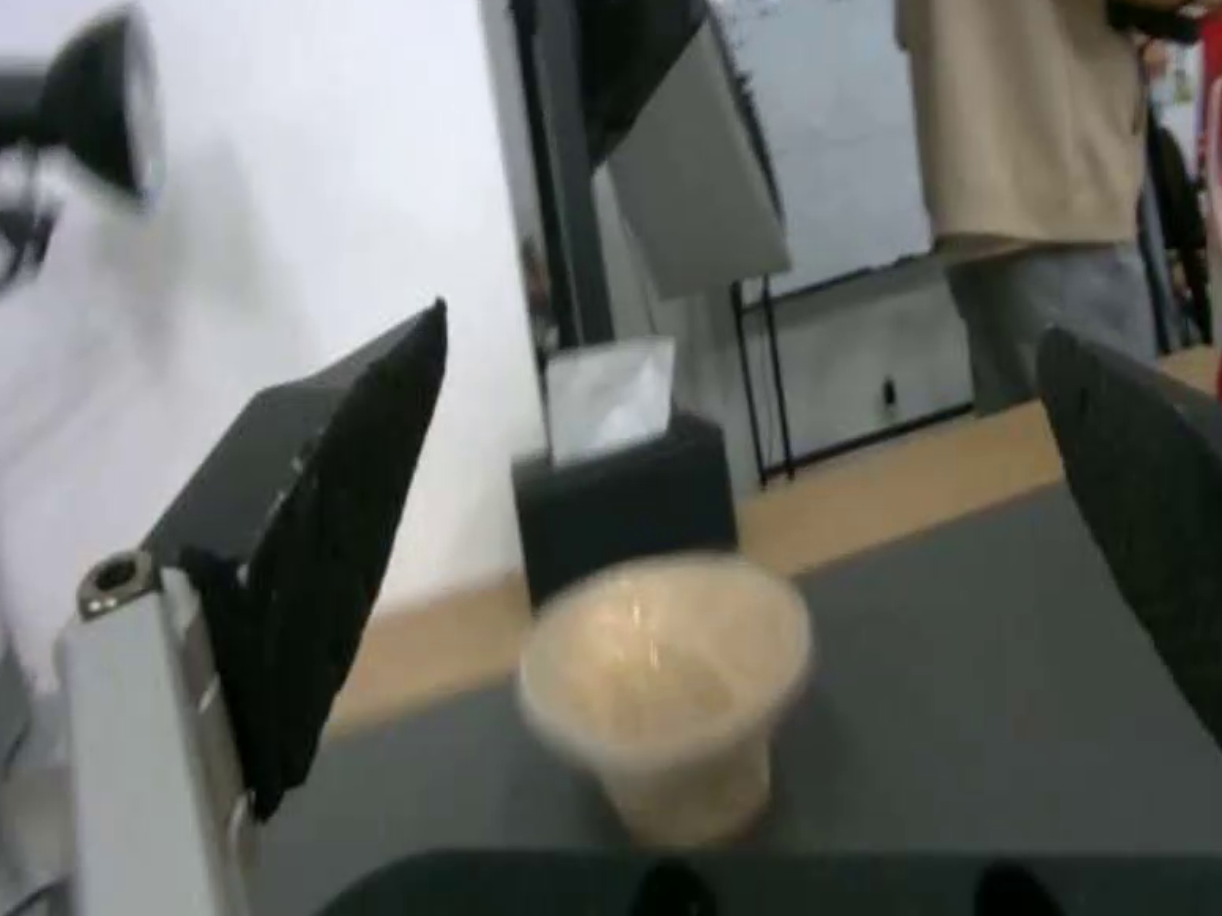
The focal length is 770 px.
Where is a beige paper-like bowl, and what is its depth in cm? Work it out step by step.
Location: (663, 681)
Opposite edges: (615, 810), (702, 552)
Size in the image = sqrt((702 - 615)^2 + (810 - 552)^2) = 272 px
Physical size ≈ 15.5 cm
Distance = focal length * physical size / size in the image = 770 * 15.5 / 272 = 43.9 cm
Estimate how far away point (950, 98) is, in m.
1.297
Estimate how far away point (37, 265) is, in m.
0.597
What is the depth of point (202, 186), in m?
0.773
